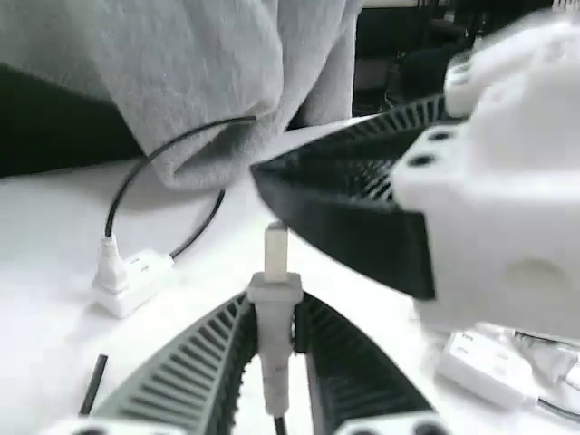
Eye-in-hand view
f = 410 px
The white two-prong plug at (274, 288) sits 0.117 m from the camera.
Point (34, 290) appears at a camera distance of 0.302 m.
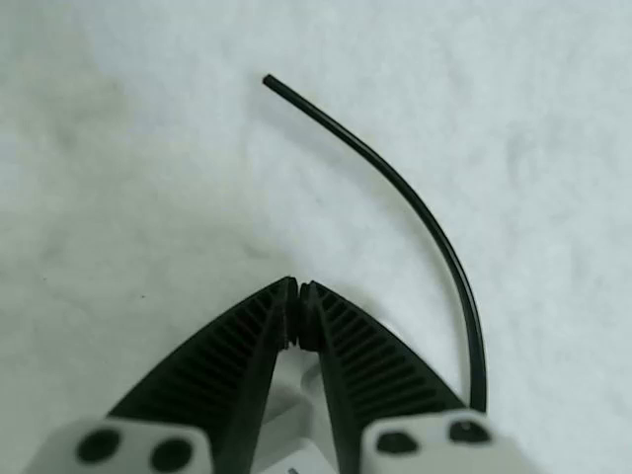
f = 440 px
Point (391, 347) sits 0.104 m from the camera.
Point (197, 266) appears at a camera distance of 0.141 m.
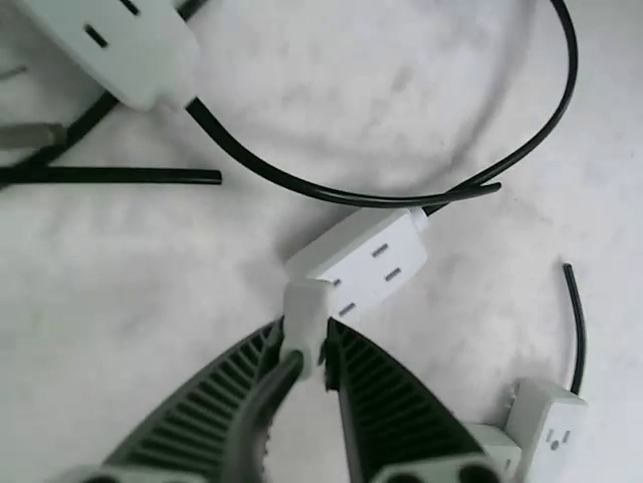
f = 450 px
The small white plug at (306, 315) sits 0.123 m from the camera.
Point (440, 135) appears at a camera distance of 0.190 m.
